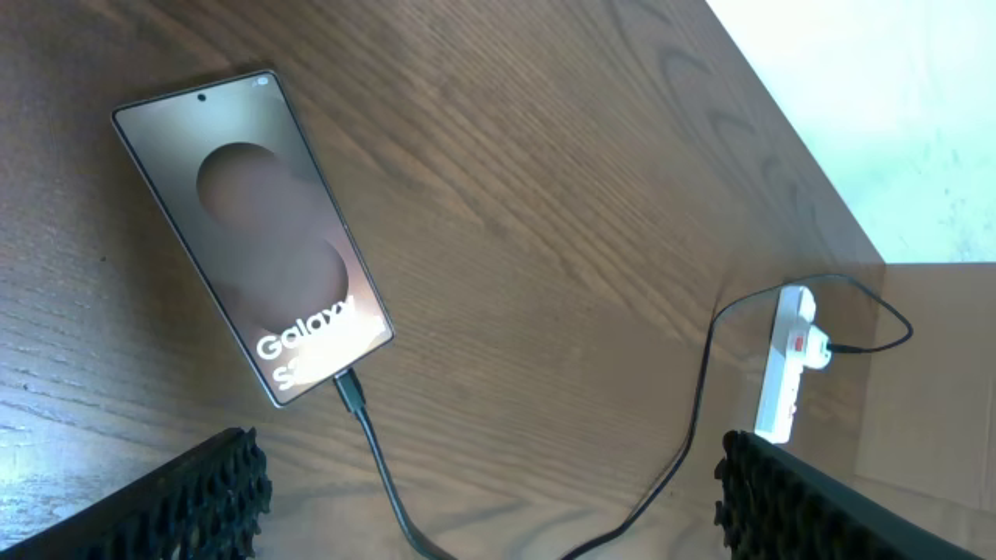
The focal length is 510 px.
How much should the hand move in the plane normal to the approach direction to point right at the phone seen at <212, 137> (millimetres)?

139 mm to the left, then 28 mm up

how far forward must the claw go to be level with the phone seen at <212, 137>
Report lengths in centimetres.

17.6 cm

